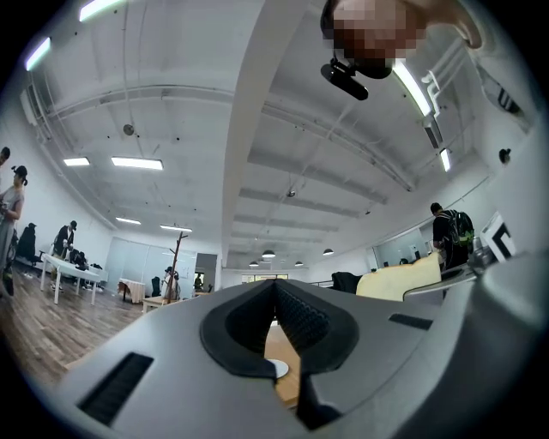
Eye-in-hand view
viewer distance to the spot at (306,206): 4.5 m
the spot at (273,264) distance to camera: 6.6 m
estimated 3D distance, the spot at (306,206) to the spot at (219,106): 3.8 m
